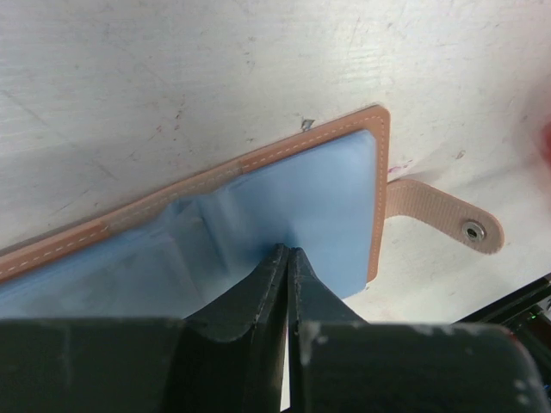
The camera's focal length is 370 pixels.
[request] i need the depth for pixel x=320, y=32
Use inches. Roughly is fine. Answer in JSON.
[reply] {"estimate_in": 4}
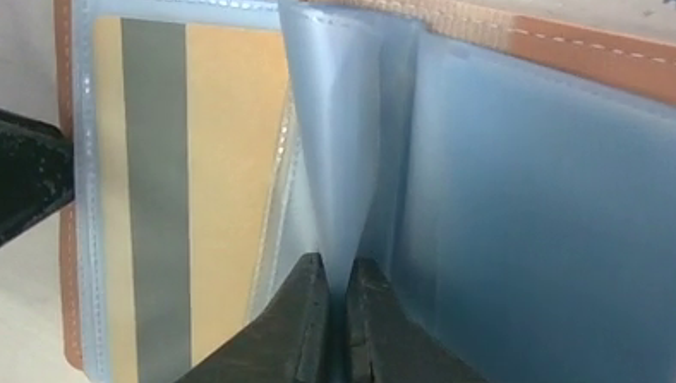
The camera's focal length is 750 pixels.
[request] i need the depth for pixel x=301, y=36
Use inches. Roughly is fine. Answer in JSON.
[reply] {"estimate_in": 5}
